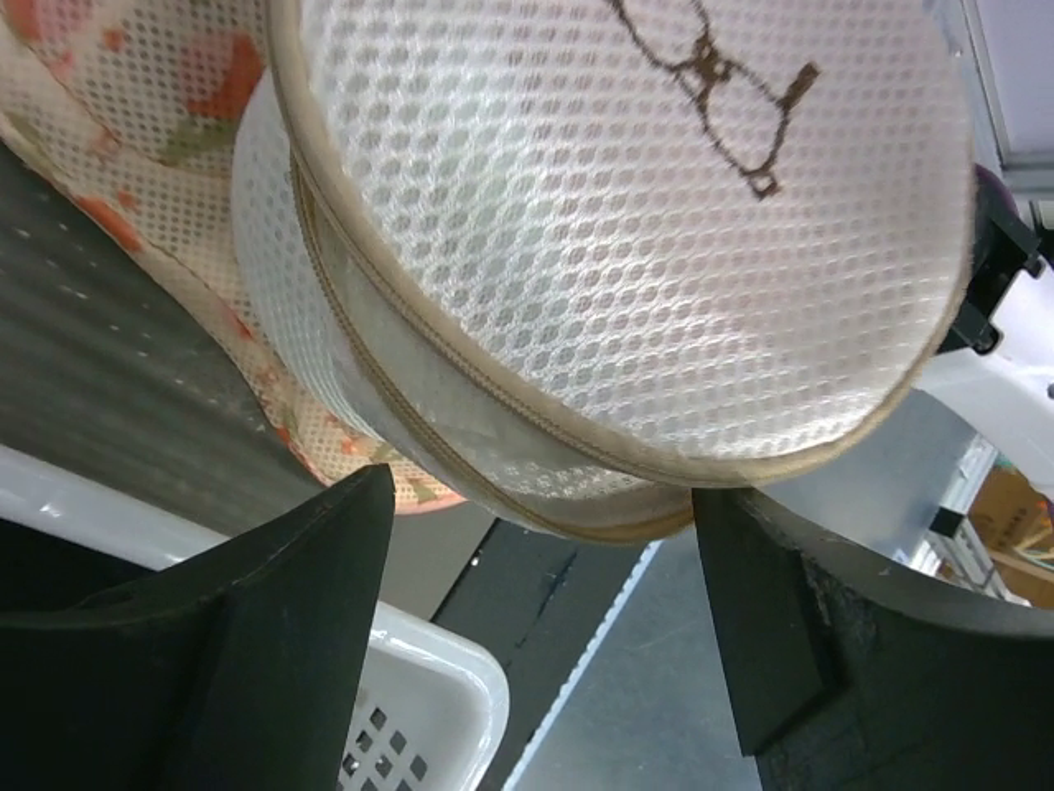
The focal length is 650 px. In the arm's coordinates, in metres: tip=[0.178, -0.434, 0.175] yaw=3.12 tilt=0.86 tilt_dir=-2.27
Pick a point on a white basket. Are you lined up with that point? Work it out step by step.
White basket: at (430, 716)
Going straight down, the gripper lands at: (539, 479)
Offset right in the picture ~ 0.005 m (measured in the arm's xy plane; from this camera angle, the point appears left of the landing spot)
Offset up in the picture ~ -0.122 m
Picture right, in the arm's axes = (cos(yaw), sin(yaw)) = (cos(3.12), sin(3.12)) = (-1.000, 0.022)
Picture up, in the arm's axes = (-sin(yaw), cos(yaw)) = (-0.022, -1.000)
Move = offset right * picture right + offset up * picture up = 0.005 * (-1.000, 0.022) + (-0.122) * (-0.022, -1.000) = (-0.002, 0.122) m
New position = tip + move = (0.178, -0.434) + (-0.002, 0.122) = (0.176, -0.312) m
Distance to move = sqrt((-0.002)**2 + 0.122**2) = 0.122 m
Lined up (within 0.02 m)? 0.122 >= 0.02, so no
